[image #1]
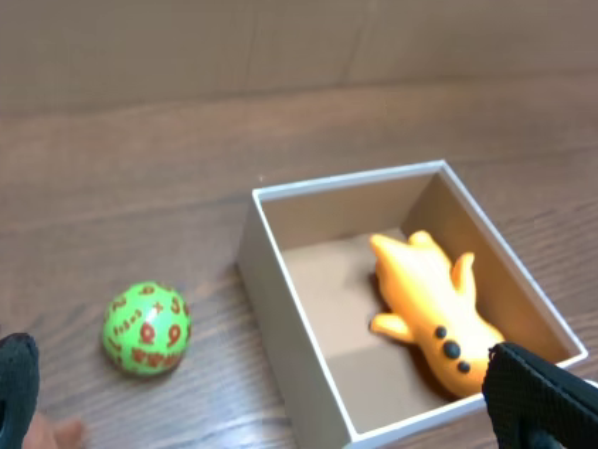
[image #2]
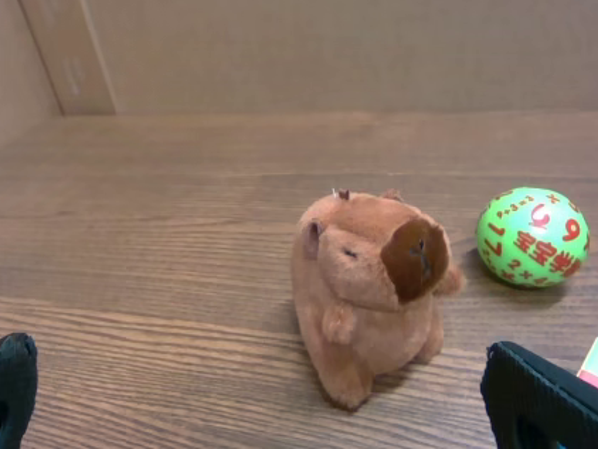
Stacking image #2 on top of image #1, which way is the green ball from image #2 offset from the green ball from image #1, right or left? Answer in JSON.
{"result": "right"}
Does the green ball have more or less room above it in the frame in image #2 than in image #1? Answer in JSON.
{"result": "less"}
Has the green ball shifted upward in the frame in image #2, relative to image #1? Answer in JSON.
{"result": "yes"}
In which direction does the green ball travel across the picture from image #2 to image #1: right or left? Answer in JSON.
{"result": "left"}
